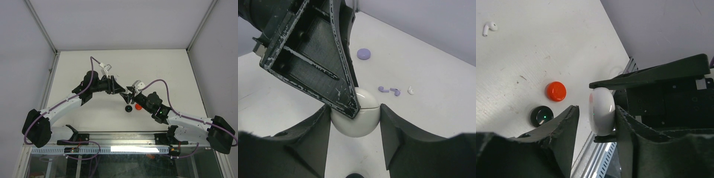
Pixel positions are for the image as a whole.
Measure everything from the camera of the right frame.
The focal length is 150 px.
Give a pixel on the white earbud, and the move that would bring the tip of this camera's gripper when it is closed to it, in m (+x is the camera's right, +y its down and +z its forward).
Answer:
(493, 26), offset (-0.190, -0.137, 0.120)

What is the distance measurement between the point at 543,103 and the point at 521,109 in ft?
0.164

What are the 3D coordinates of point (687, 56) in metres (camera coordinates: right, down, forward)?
(0.408, -0.149, 0.641)

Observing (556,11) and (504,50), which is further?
(556,11)

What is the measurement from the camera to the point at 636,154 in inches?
2.70

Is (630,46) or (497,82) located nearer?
(497,82)

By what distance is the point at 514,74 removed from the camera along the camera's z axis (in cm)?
29.1

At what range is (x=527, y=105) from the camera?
0.300 m

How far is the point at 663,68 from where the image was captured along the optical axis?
15.7cm

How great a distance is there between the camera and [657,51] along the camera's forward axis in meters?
0.682

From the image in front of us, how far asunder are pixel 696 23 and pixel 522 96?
0.653 m

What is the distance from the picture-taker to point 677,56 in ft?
2.157

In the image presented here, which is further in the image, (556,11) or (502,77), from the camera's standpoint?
(556,11)

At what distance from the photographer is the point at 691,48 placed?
0.614 meters

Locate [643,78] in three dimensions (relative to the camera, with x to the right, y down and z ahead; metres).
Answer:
(0.052, -0.013, 0.155)

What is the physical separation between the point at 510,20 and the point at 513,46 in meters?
0.058

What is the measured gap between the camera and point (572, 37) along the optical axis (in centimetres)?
43.6

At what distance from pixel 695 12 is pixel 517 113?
67.0 centimetres
